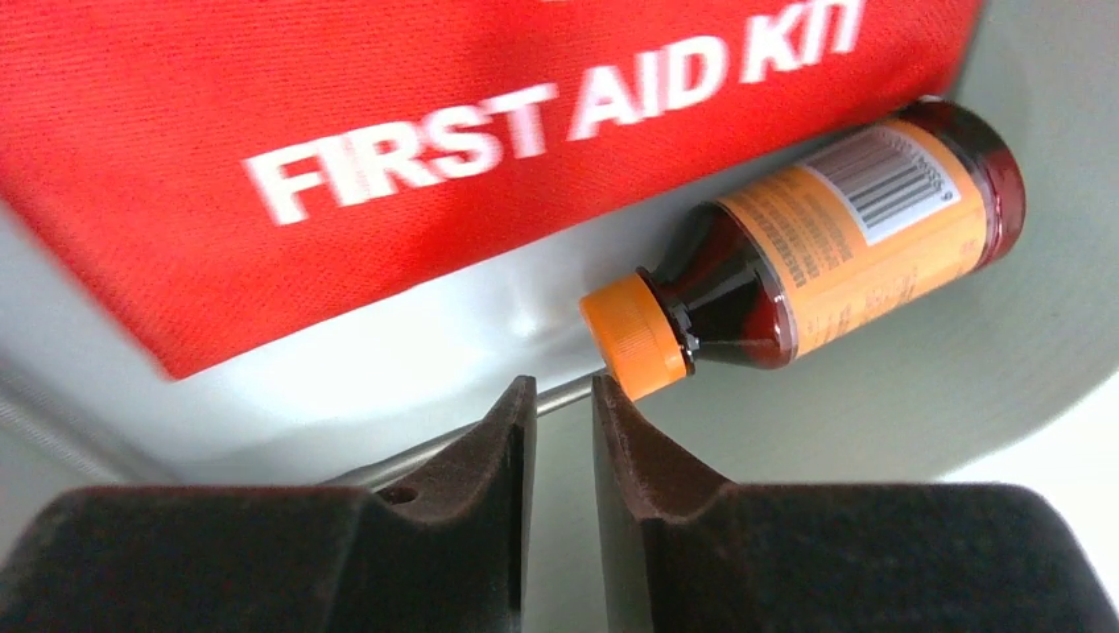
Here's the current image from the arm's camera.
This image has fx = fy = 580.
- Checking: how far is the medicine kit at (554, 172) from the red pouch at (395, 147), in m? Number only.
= 0.030
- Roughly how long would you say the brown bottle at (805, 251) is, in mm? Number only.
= 101
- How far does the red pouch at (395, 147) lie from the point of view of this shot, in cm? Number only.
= 9.6
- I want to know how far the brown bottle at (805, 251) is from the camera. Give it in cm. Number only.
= 12.4
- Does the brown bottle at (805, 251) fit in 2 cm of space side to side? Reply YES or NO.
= NO
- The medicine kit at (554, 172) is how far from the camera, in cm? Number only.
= 11.1
